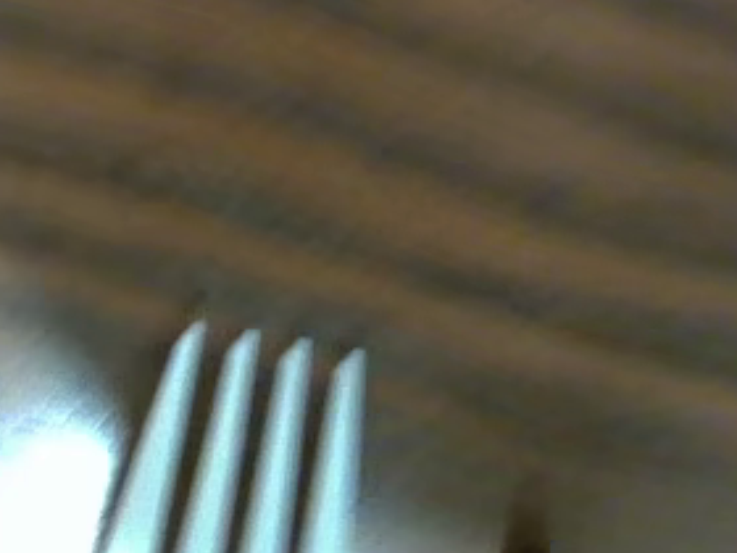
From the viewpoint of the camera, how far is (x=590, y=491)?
0.098 metres

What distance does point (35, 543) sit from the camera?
8.9 centimetres

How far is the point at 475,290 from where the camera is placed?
8.6cm

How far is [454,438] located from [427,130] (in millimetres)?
33

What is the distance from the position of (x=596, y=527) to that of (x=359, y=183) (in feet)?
0.162

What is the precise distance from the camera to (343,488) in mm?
91

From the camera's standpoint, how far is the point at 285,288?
0.083 metres

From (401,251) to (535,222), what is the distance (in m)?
0.013

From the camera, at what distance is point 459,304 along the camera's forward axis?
86 mm

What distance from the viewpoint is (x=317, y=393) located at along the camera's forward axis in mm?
86

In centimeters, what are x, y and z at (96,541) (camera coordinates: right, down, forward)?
(-3.0, 2.9, 9.0)

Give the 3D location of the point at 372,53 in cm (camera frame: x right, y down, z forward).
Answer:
(0.0, -1.9, 7.6)

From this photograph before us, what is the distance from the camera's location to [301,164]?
0.078 meters

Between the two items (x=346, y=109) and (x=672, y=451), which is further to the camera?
(x=672, y=451)

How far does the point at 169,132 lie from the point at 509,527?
0.057m

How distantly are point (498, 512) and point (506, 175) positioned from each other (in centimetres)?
3.8

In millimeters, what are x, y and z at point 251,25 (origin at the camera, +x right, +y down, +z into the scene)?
(-10, -21, 73)

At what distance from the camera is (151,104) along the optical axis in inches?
2.90
